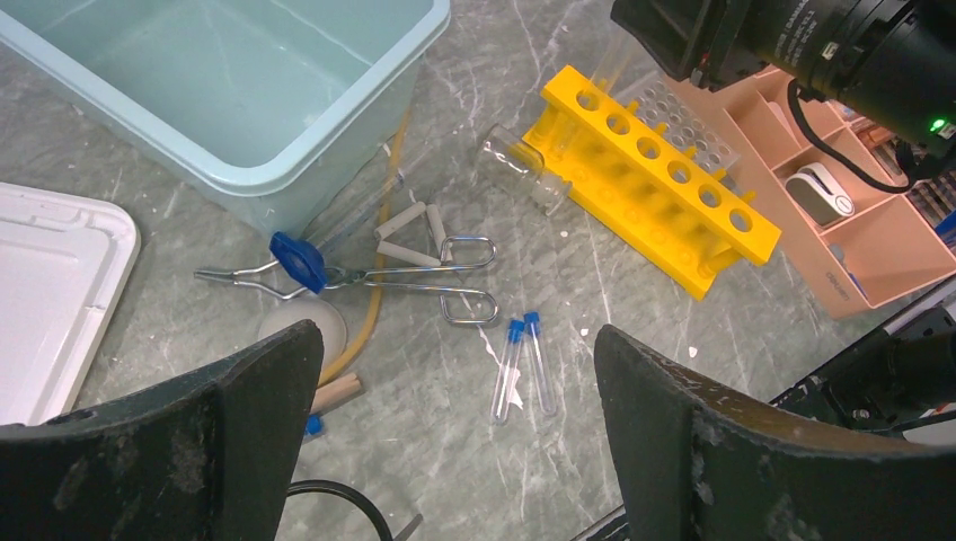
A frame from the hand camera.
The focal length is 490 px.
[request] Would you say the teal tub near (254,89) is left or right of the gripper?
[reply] left
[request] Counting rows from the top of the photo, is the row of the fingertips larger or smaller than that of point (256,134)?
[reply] larger
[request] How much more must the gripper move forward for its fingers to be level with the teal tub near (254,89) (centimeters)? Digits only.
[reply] 32.7
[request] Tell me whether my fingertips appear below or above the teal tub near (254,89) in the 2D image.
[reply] below
